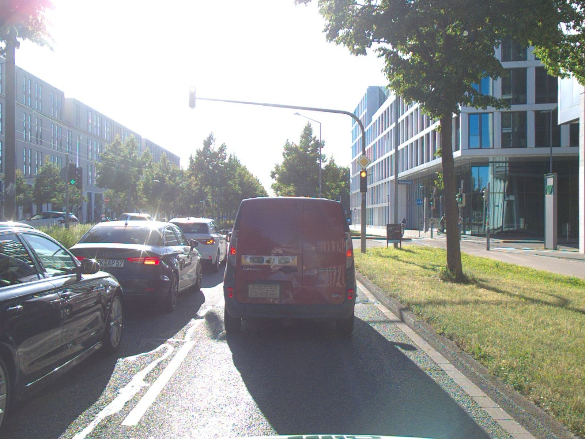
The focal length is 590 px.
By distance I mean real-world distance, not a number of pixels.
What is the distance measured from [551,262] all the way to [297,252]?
18445mm

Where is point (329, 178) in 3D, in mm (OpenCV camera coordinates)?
(4300, -4585, 69077)

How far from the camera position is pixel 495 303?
9691 millimetres

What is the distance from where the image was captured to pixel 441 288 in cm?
1155

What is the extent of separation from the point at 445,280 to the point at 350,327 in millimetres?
6252

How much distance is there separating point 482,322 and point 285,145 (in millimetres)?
62080

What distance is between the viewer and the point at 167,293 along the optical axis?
9.23 meters

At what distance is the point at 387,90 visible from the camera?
15515mm

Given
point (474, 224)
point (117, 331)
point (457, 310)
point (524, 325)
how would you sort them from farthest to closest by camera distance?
point (474, 224), point (457, 310), point (524, 325), point (117, 331)

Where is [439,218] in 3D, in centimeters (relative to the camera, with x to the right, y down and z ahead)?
(1378, -6, 5507)

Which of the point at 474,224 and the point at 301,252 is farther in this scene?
the point at 474,224

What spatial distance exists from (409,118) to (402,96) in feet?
190

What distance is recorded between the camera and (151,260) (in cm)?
899

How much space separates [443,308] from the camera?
9.24 meters

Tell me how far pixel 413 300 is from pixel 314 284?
312cm

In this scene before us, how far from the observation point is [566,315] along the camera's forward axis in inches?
343

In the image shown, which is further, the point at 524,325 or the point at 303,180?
the point at 303,180

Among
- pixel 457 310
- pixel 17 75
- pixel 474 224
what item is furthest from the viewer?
pixel 474 224

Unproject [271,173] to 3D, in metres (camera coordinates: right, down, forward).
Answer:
(-2.50, -5.15, 69.67)

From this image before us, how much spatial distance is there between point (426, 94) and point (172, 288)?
7794mm

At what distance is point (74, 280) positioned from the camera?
18.3 feet

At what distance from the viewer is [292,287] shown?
291 inches
